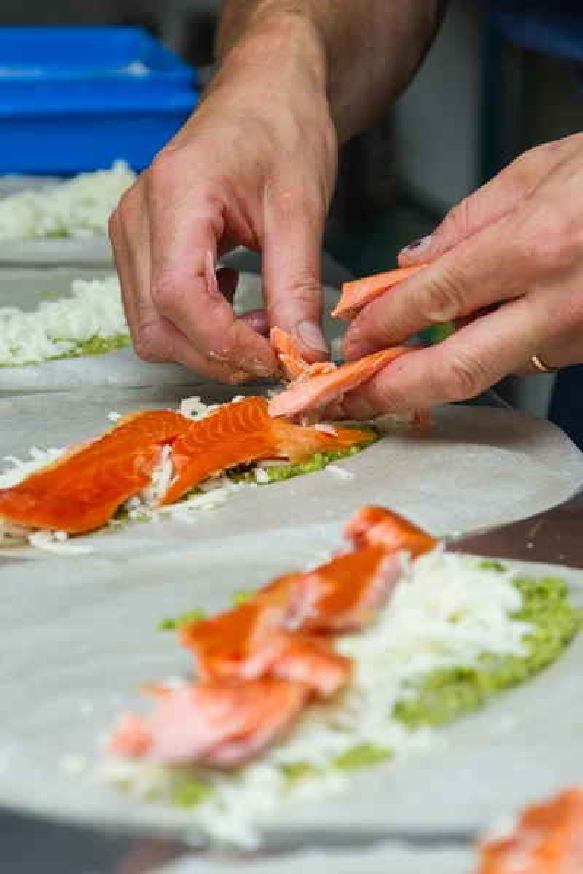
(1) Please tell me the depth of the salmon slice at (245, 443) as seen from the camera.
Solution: 33.4 inches
